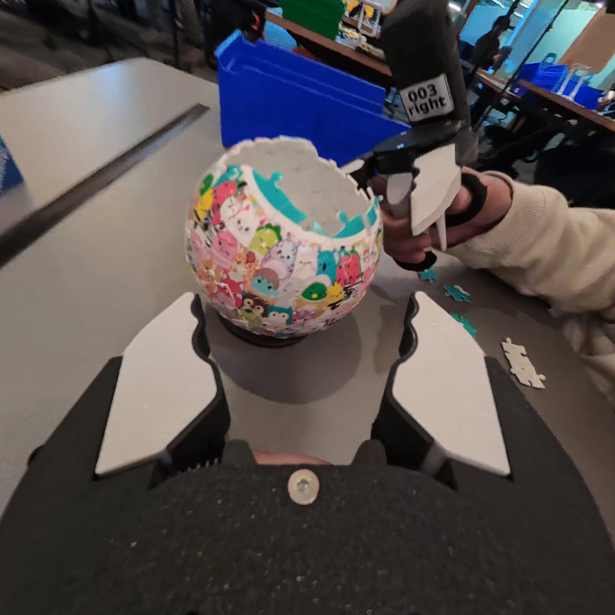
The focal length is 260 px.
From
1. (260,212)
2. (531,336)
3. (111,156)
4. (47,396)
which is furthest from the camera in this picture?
(531,336)

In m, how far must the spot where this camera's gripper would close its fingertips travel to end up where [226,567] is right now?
0.115

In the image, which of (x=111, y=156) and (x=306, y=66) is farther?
(x=306, y=66)

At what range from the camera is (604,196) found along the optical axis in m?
1.613

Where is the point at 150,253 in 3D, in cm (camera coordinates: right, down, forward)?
(-14.0, -4.8, 23.0)

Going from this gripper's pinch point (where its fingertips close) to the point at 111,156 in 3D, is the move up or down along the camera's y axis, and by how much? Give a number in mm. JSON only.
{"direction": "up", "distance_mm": 164}

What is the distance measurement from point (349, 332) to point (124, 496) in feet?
0.671

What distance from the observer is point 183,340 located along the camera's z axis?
9.0 cm

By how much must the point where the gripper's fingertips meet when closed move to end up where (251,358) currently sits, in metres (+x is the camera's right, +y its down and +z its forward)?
(-0.042, 0.049, 0.055)

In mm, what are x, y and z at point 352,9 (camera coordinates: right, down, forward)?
(366, -2404, 2081)

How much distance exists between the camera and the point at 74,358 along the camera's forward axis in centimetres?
16.3

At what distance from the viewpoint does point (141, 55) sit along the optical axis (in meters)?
2.304

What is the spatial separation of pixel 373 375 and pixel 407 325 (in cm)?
13.4

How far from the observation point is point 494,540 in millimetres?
42

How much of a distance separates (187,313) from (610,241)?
0.415 m

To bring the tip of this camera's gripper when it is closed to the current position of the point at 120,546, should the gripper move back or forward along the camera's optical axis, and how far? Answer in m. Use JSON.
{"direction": "back", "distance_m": 0.101}

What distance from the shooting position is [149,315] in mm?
195

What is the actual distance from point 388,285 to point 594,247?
0.714 feet

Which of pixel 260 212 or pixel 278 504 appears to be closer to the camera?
pixel 278 504

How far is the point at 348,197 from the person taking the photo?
143 mm

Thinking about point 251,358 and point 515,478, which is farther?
point 251,358

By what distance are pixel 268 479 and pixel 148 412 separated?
38 mm

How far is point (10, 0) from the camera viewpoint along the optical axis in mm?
2054

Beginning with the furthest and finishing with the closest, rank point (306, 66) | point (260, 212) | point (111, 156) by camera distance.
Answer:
point (306, 66) > point (111, 156) > point (260, 212)

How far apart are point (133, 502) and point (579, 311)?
48.0 centimetres

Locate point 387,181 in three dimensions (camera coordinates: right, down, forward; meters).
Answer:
(0.074, -0.116, 0.237)

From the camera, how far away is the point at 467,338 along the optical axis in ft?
0.298
